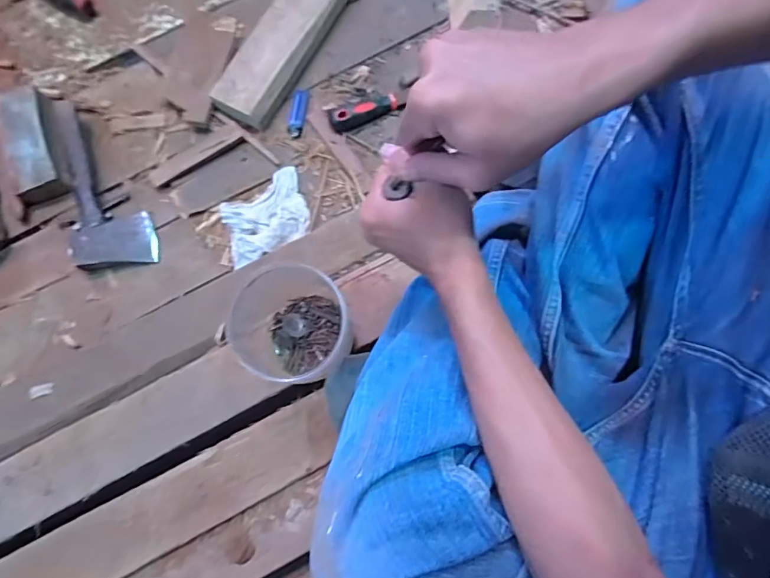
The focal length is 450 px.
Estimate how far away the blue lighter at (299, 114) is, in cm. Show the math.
Opposite edges: (303, 89), (292, 139)
Physical size ≈ 7.9 cm
Size in the image = √((303 − 292)² + (139 − 89)²) = 51 px
Depth = focal length × physical size / size in the image = 450 × 7.9 / 51 = 69.7 cm
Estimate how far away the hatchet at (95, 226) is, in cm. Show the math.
Opposite edges: (68, 101), (90, 268)
Physical size ≈ 24.9 cm
Size in the image = √((90 − 68)² + (268 − 101)²) = 168 px
Depth = focal length × physical size / size in the image = 450 × 24.9 / 168 = 66.7 cm
